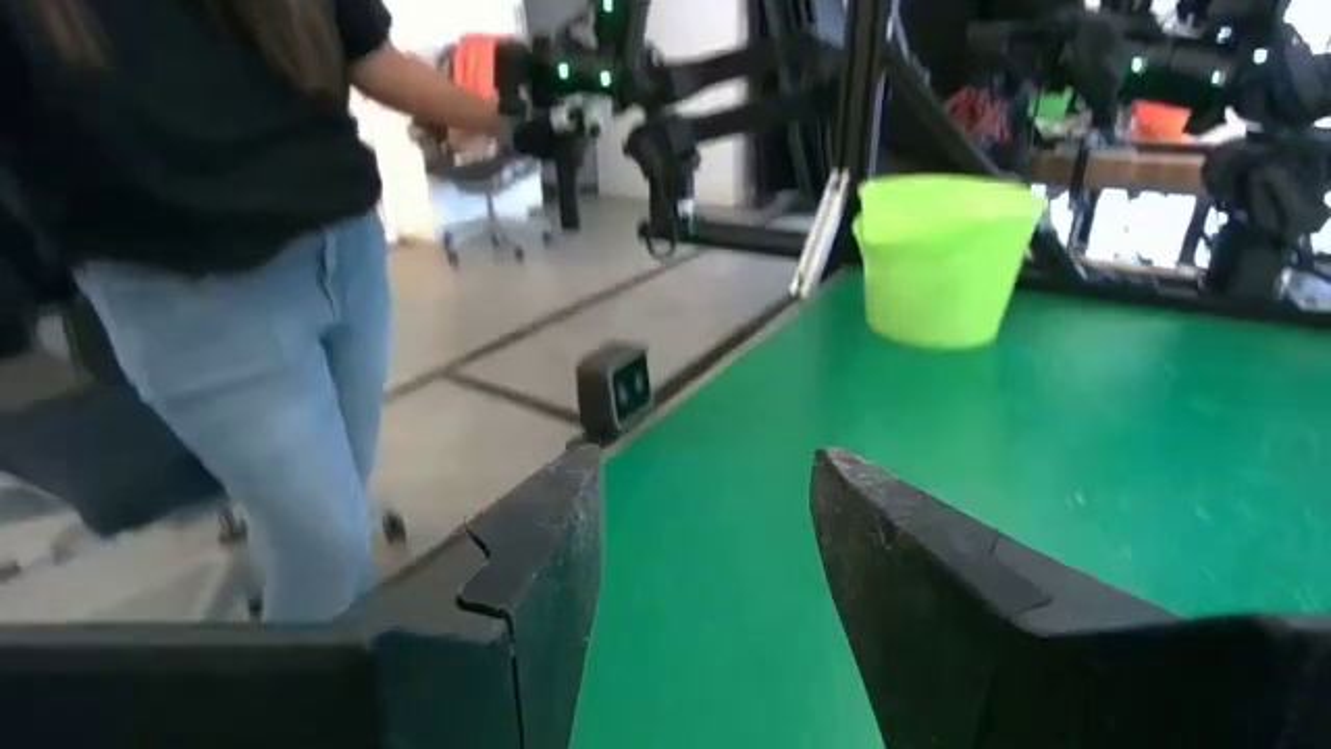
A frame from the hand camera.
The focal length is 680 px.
Grasp planning: width of the lime-green bucket seen at column 945, row 225? Tell me briefly.
Maybe 11.8 centimeters.
